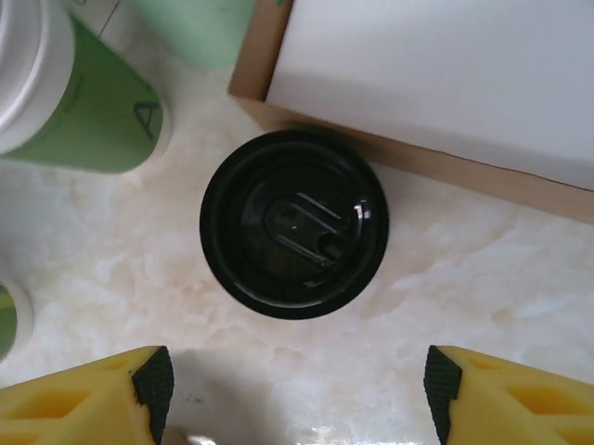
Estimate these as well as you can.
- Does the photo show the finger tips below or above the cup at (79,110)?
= below
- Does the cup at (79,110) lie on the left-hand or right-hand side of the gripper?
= left
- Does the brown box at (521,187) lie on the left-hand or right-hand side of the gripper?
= right
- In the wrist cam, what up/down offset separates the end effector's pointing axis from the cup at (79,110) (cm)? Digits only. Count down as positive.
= -4.9
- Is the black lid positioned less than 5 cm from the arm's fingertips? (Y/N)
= N
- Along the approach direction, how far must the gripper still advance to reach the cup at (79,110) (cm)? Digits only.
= 10.0
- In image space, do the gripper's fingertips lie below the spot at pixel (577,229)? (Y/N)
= Y
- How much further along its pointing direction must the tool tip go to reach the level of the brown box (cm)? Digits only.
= 9.0
